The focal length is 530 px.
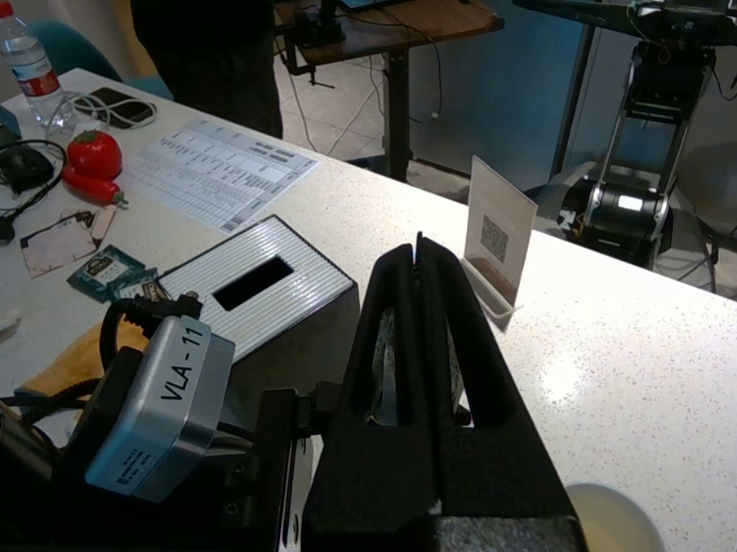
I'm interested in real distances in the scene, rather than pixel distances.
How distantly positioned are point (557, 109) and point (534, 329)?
1362 mm

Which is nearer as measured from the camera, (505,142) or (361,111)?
(505,142)

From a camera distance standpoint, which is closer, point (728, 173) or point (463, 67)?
point (728, 173)

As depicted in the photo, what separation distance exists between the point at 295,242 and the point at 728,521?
456mm

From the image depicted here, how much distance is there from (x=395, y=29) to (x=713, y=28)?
0.69m

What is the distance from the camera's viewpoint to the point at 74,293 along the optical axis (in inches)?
27.32

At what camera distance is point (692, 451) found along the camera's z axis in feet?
1.60

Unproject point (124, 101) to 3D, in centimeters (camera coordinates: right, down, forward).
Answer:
(-47.8, -34.1, 101.7)

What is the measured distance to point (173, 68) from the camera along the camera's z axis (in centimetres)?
110.0

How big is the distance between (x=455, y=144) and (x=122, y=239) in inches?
61.40

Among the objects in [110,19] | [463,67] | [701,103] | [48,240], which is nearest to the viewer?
[48,240]

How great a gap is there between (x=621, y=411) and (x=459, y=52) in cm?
151.7

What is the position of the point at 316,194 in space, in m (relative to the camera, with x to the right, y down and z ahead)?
(-0.082, -0.125, 0.806)

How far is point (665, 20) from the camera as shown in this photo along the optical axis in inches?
43.19

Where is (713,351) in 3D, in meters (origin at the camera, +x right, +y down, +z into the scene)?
(0.375, 0.083, 0.560)

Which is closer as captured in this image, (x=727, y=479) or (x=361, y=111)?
(x=727, y=479)

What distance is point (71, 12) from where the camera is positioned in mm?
2061

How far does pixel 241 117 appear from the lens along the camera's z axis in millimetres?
1181

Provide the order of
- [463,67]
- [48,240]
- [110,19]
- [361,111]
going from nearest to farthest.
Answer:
[48,240] → [463,67] → [110,19] → [361,111]

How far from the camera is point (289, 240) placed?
504 mm

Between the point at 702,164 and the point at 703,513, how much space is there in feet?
4.84

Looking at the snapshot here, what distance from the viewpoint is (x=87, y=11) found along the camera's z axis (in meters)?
2.11

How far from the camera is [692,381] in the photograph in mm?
537
